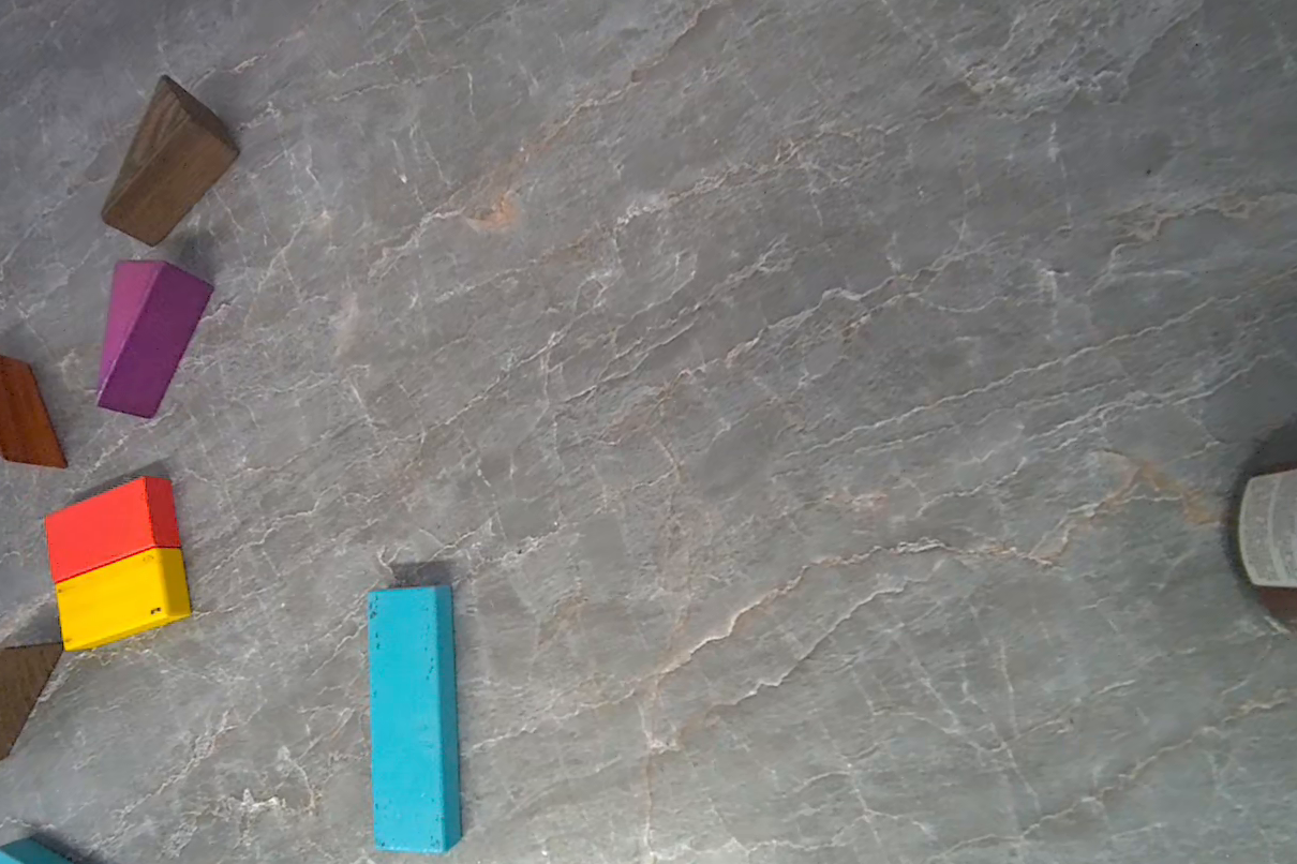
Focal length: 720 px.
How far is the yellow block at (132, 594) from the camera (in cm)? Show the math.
True size ≈ 6.0 cm
Endpoints: (60, 618), (185, 578)
Size in pixels = sqrt((185 - 60)^2 + (618 - 578)^2) = 131 px
Distance from the camera = focal length * true size / size in pixels = 720 * 6.0 / 131 = 33.0 cm
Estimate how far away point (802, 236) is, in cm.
25.2
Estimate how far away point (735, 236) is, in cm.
25.9
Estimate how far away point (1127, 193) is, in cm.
22.5
